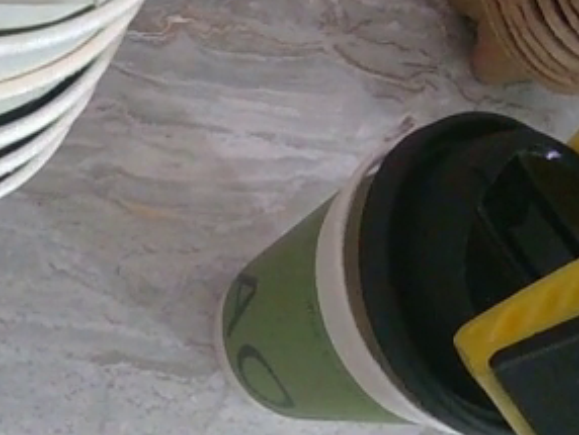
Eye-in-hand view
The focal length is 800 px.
(1) Is it more than 30 inches from the camera to the surface at (179, 219)? True or false?
Solution: false
(2) In terms of distance to the camera, which is greater: the surface at (199, 342) or the surface at (264, 288)?
Solution: the surface at (199, 342)
(3) What's the distance between the surface at (209, 322) and the surface at (264, 288)? [inches] Round it.
Solution: 2 inches
(4) Camera distance of the surface at (290, 148)? [inches] Round it.
Solution: 14 inches
(5) Check whether the distance from the camera to the surface at (55, 306) exceeds 17 inches. True or false?
Solution: false
(6) Measure the straight-line distance from the surface at (247, 395) to the surface at (55, 306). [inches] Round it.
Solution: 3 inches
(7) How distant is the surface at (179, 219) from the surface at (199, 342)? [inches] Round it.
Solution: 2 inches
